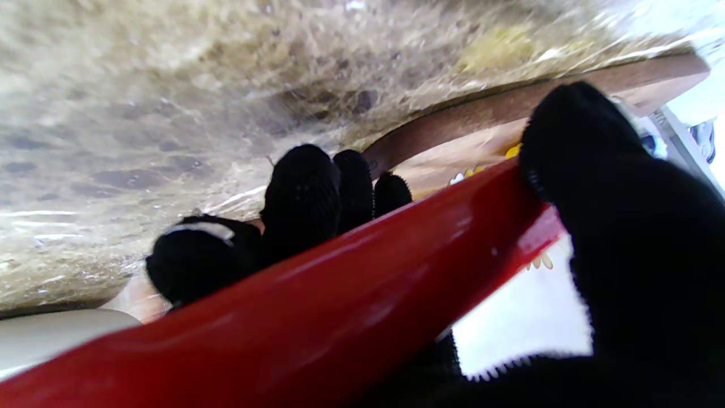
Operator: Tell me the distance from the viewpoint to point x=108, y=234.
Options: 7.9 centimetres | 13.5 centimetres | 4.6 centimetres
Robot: 13.5 centimetres
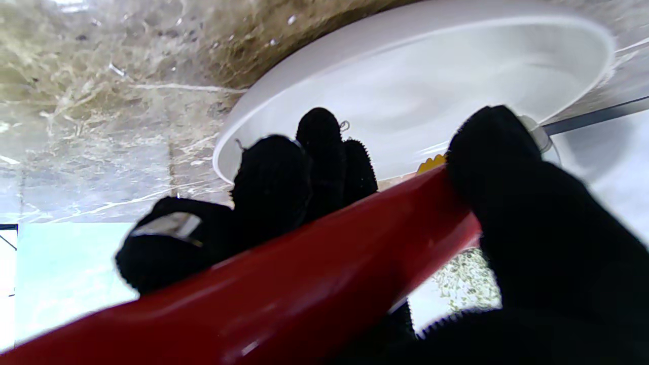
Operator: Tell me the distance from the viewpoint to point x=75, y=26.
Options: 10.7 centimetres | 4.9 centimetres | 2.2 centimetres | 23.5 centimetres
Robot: 10.7 centimetres
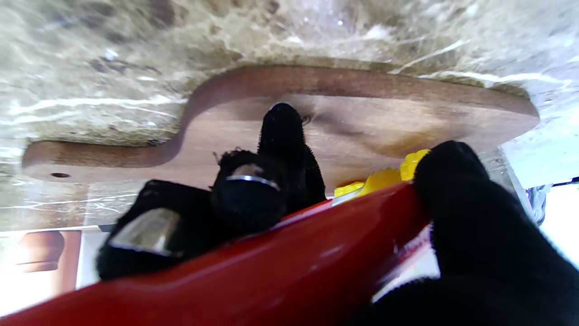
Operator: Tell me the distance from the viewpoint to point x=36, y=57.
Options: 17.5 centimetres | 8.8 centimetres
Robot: 8.8 centimetres
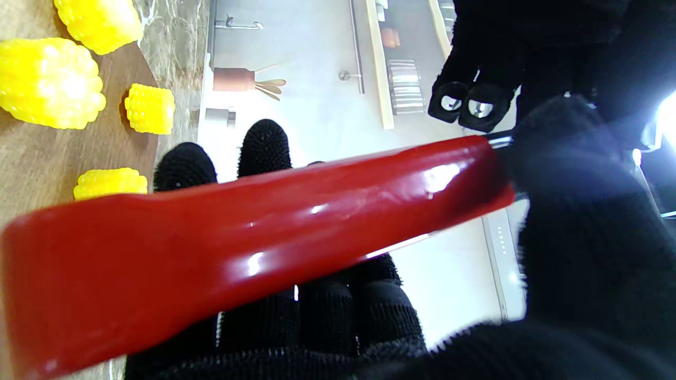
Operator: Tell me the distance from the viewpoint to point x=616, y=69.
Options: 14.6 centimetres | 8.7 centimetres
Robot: 14.6 centimetres
